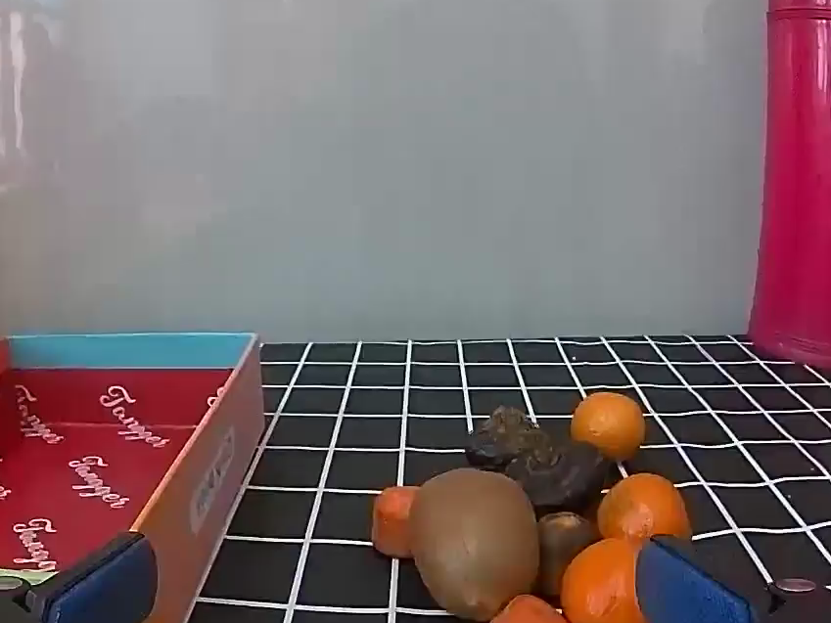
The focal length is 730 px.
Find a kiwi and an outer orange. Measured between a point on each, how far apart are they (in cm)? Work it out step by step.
Kiwi: pixel (473, 520), depth ≈ 25.6 cm
Outer orange: pixel (597, 583), depth ≈ 23.9 cm
Gap across the image ≈ 4.7 cm
Depth gap = 25.6 - 23.9 = 1.7 cm
Total distance = sqrt(gap across the image^2 + depth gap^2) = sqrt(4.7^2 + 1.7^2) = 5.0 cm
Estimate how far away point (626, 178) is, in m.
0.586
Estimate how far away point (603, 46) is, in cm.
55.3
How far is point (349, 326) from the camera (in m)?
0.628
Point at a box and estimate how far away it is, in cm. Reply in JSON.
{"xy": [48, 446], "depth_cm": 39.9}
